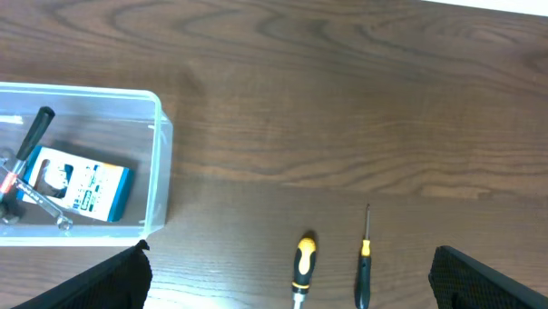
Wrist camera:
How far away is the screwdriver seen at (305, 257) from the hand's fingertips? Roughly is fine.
Roughly 13 in.
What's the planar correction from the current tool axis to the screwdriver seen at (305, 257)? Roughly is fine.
1 in right / 9 in down.
